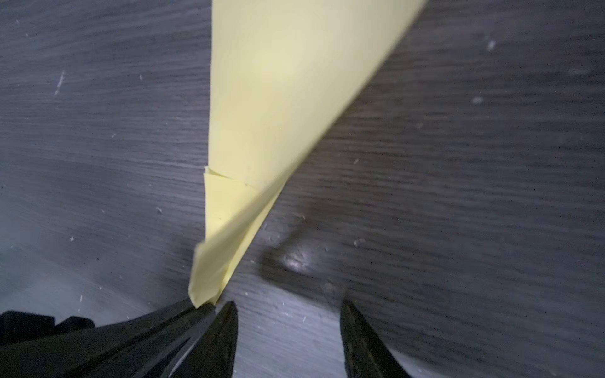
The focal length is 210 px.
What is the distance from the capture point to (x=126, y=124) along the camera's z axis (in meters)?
0.12

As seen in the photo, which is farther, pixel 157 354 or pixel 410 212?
pixel 157 354

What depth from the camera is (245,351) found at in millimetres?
124

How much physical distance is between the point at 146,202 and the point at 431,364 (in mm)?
164

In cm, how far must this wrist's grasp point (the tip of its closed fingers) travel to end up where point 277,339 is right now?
3.1

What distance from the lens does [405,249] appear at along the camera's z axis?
0.08 meters

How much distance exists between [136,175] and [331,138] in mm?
121

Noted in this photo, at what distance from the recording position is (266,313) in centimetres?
11.3

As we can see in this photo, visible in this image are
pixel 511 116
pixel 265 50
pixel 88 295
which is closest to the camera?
pixel 511 116

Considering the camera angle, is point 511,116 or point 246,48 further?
point 246,48

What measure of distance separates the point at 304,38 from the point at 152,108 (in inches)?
3.49

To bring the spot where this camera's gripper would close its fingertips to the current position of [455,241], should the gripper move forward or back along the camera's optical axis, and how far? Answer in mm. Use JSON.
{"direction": "back", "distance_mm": 20}

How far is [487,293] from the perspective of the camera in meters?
0.07

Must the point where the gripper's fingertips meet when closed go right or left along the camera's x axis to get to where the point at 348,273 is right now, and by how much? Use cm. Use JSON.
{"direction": "right", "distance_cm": 2.6}

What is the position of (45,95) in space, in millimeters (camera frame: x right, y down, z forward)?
(-174, -63, 151)

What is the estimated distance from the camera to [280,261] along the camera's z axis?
0.338 ft

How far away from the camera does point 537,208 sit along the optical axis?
64 millimetres

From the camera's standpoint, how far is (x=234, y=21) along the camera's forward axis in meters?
0.09

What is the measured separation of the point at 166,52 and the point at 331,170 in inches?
3.85

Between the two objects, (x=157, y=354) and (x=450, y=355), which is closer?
(x=450, y=355)

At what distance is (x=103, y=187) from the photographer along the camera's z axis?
0.478ft

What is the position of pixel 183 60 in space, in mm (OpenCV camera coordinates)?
(-51, -58, 102)

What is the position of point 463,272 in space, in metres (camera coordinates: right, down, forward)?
(0.061, 0.027, 0.075)

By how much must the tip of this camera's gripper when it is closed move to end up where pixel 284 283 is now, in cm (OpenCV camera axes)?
(-0.2, -0.7, 1.0)

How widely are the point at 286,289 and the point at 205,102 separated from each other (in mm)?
94

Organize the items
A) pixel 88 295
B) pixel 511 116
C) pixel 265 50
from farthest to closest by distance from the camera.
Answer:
pixel 88 295, pixel 265 50, pixel 511 116

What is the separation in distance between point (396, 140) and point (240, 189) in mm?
70
